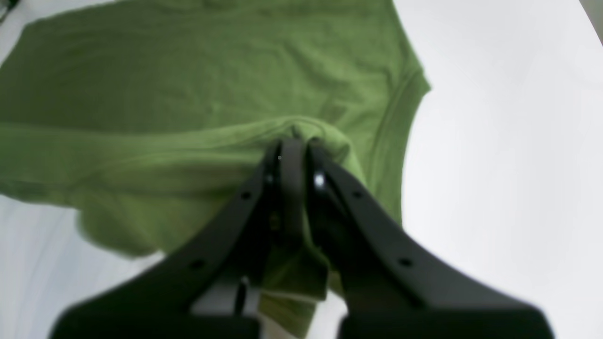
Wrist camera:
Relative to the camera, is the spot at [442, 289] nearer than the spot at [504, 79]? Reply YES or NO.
YES

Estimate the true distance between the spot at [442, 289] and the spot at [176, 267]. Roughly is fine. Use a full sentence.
distance from the spot at [442, 289] to the spot at [176, 267] is roughly 6 centimetres

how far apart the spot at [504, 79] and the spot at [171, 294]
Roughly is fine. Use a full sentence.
From the spot at [504, 79] to the spot at [171, 294] it is 32 centimetres.

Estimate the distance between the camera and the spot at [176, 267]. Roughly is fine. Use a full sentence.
Seen from the camera, the spot at [176, 267] lies at a depth of 6 centimetres.

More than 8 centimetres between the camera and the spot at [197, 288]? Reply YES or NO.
NO

